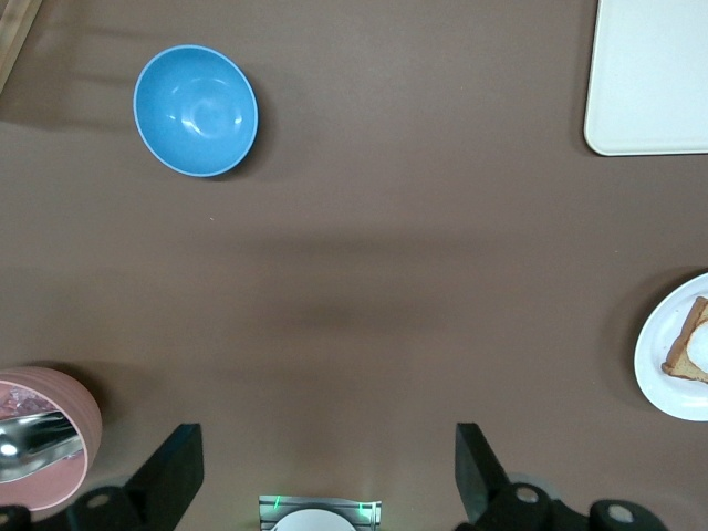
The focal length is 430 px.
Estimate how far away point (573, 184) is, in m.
0.528
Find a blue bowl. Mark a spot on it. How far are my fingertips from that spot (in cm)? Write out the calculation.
Where the fingertips would meet: pixel (330, 432), depth ≈ 16.4 cm
Blue bowl: pixel (195, 107), depth ≈ 49.5 cm
Forward = object depth - fingertip depth = 49.5 - 16.4 = 33.1 cm
Right of the fingertips ≈ -17.8 cm
Down from the fingertips ≈ -25.1 cm
Straight-line distance = √(forward² + right² + down²) = √(33.1² + (-17.8)² + (-25.1)²) = 45.2 cm
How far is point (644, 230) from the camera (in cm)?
54.4
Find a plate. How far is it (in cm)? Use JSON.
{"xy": [682, 398], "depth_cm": 59.1}
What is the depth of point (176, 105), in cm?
48.8
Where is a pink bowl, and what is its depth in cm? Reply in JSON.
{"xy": [50, 486], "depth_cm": 58.8}
